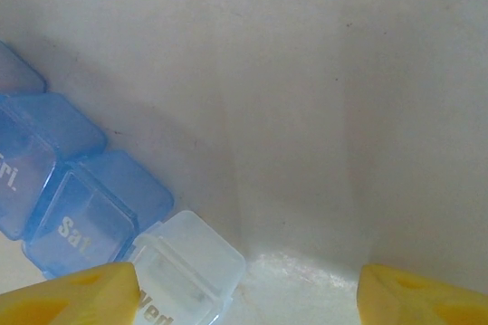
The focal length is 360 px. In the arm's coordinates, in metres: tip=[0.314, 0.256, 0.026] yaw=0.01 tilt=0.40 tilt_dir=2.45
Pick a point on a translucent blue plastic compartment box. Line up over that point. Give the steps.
Translucent blue plastic compartment box: at (24, 135)
Where the gripper would land: (259, 258)
Offset right in the picture ~ -0.062 m
Offset up in the picture ~ 0.037 m
Picture right, in the arm's axes = (cos(yaw), sin(yaw)) = (cos(0.01), sin(0.01)) = (1.000, 0.010)
Picture up, in the arm's axes = (-sin(yaw), cos(yaw)) = (-0.010, 1.000)
Move = offset right * picture right + offset up * picture up = -0.062 * (1.000, 0.010) + 0.037 * (-0.010, 1.000) = (-0.062, 0.036) m
New position = tip + move = (0.314, 0.256) + (-0.062, 0.036) = (0.252, 0.292) m
Distance to move = sqrt((-0.062)**2 + 0.036**2) = 0.072 m
Lined up already (within 0.02 m)? 0.072 >= 0.02, so no
